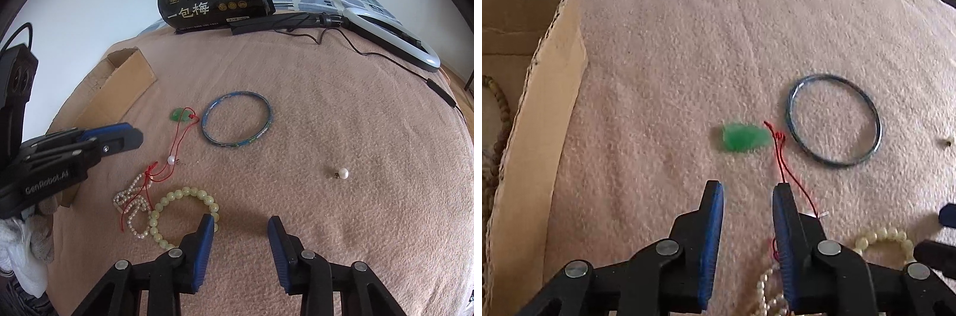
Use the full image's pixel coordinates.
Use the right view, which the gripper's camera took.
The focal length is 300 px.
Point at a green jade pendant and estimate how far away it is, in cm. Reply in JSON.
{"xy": [744, 139], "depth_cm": 17.3}
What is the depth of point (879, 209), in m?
0.16
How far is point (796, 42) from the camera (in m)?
0.23
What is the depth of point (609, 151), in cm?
15.3
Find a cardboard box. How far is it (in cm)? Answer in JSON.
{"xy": [546, 80], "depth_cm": 11.2}
